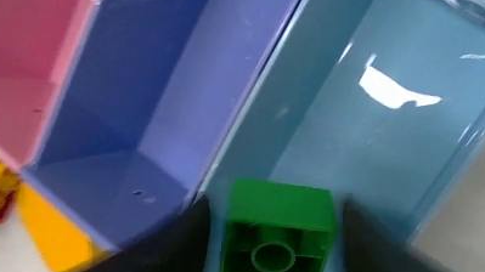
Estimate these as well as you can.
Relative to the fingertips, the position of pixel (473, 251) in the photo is lower.
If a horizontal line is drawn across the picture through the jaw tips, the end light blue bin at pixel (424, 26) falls above it.
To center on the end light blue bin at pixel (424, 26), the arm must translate right.
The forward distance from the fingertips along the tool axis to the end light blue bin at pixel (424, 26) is 0.094m.
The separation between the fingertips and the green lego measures 0.015m.
